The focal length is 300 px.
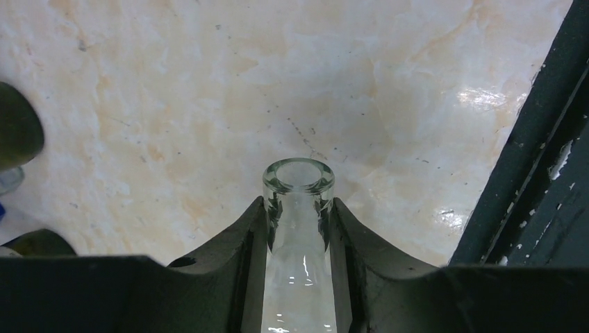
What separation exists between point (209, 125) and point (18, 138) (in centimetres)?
16.8

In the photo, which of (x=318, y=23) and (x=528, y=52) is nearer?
(x=528, y=52)

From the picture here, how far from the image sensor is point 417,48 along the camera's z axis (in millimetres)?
136

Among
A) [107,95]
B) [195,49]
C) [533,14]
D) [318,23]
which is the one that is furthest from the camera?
[107,95]

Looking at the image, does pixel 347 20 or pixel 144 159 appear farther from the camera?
pixel 144 159

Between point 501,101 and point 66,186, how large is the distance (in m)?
0.34

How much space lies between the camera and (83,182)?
26.1 centimetres

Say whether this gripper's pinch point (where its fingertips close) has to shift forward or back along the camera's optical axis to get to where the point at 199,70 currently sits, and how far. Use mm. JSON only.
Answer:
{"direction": "forward", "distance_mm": 30}

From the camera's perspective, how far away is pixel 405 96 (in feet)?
0.48

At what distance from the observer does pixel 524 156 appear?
139mm

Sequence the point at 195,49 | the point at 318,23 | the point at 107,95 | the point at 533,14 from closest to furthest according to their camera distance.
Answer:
the point at 533,14 → the point at 318,23 → the point at 195,49 → the point at 107,95

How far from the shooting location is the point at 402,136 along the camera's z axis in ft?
0.51

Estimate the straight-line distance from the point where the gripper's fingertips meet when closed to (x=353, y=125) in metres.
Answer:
0.05

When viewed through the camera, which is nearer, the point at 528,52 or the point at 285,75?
the point at 528,52

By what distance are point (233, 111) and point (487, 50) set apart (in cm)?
13.4

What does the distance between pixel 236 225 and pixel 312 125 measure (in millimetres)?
82

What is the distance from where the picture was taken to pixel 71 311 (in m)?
0.03

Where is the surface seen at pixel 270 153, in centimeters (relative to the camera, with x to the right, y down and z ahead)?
(-1.8, -0.8, 18.5)

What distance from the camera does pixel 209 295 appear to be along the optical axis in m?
0.05

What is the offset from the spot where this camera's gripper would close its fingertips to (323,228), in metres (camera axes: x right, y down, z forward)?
(0.011, 0.009, -0.012)

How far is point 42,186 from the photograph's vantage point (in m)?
0.29

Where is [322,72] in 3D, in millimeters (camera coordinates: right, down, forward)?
(12, -49, 155)

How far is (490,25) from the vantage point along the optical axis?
0.12 meters

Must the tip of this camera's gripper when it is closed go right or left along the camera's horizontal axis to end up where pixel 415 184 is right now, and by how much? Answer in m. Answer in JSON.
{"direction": "right", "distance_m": 0.062}

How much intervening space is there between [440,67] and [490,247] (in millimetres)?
100

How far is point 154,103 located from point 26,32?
0.12 meters

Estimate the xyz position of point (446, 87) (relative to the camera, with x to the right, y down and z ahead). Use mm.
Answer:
(68, -37, 138)
